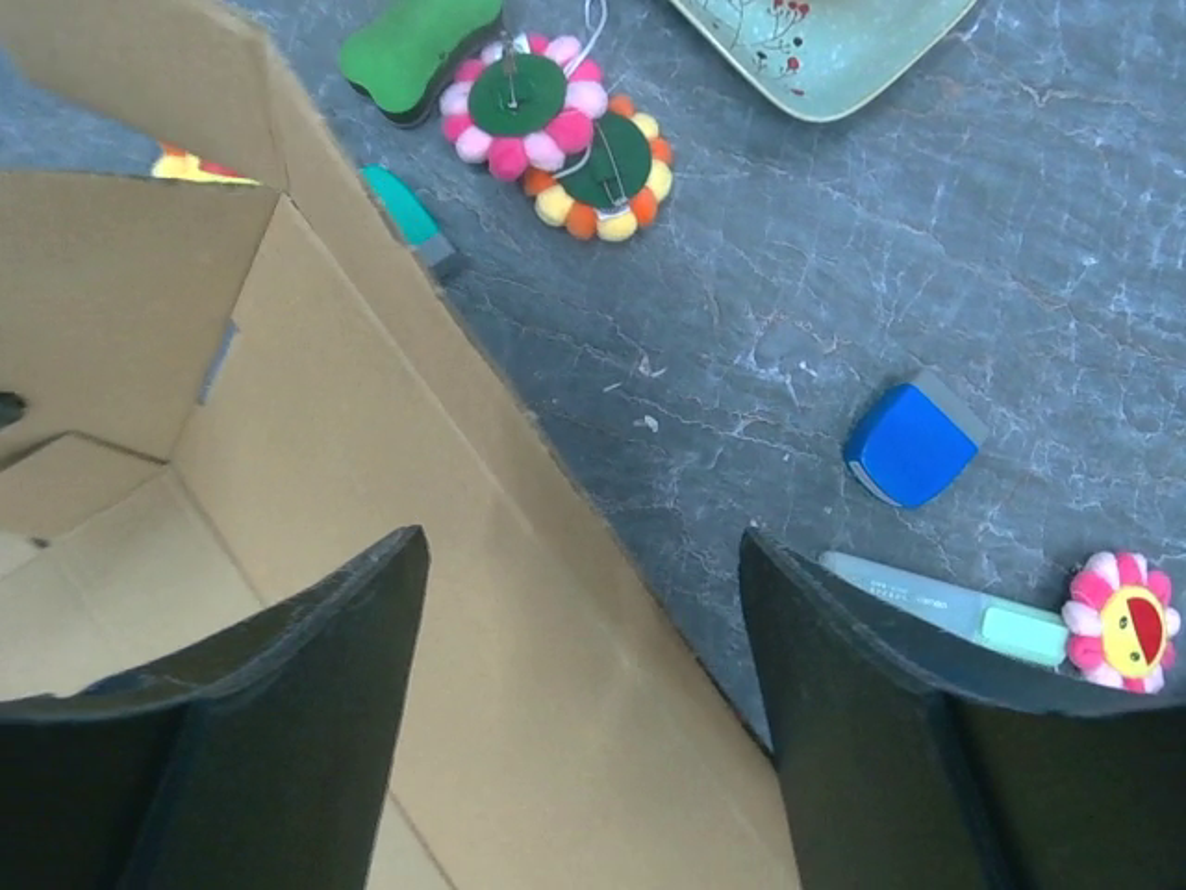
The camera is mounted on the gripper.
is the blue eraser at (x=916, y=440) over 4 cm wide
yes
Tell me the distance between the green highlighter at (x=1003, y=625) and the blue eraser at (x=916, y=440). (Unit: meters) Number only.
0.089
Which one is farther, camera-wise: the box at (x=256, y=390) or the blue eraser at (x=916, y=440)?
blue eraser
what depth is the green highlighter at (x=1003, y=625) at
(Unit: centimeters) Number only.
31.1
